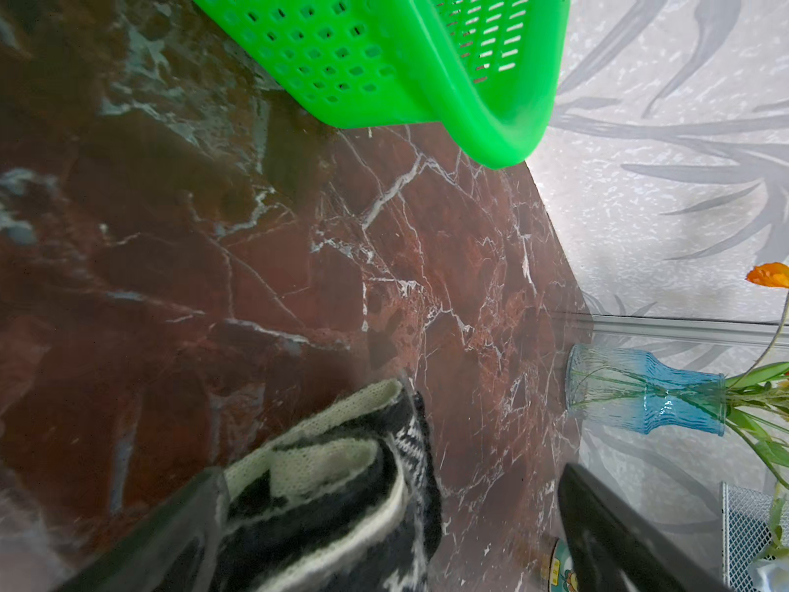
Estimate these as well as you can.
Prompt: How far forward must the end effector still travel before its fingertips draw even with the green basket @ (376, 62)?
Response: 2.7 inches

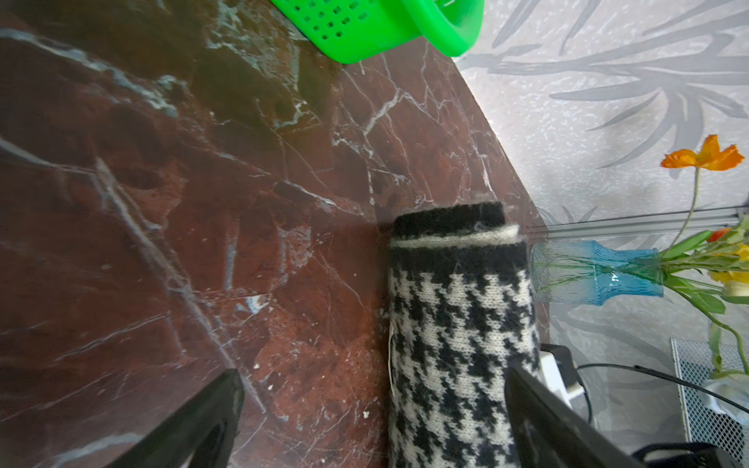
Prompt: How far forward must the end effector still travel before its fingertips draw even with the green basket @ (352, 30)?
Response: 5.6 inches

